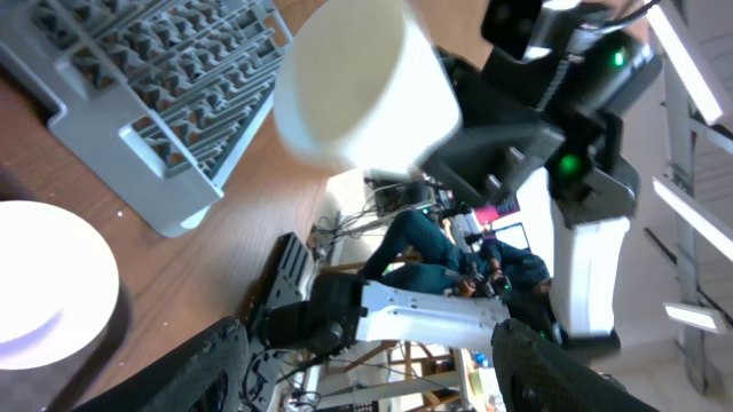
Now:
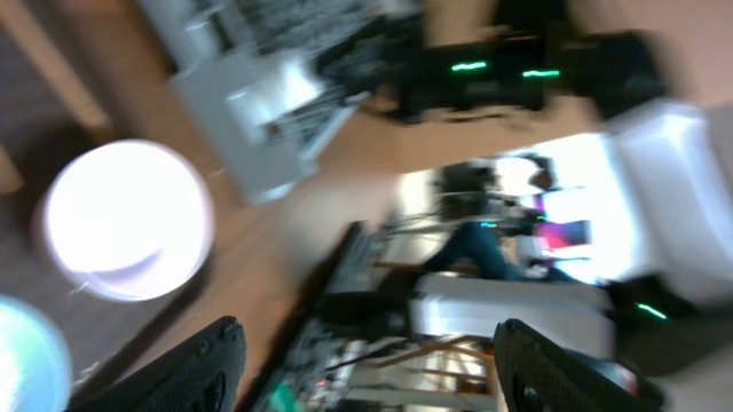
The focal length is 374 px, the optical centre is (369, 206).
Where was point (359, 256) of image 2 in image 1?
[297, 268]
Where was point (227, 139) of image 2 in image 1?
[125, 176]
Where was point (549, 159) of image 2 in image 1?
hidden
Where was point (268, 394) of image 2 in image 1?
out of view
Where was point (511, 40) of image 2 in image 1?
moved
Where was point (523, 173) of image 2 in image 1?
hidden
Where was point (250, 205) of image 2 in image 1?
[165, 239]
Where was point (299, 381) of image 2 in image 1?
[250, 405]
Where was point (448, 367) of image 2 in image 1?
[412, 354]
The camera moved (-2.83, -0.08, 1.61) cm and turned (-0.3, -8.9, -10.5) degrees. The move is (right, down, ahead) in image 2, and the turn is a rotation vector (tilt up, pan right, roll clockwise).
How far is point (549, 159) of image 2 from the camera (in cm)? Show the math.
In image 1: hidden, so can't triangulate
Depth ≈ 316.7 cm
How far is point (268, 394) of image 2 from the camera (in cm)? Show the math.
In image 1: out of view, so can't triangulate
Depth ≈ 40.9 cm
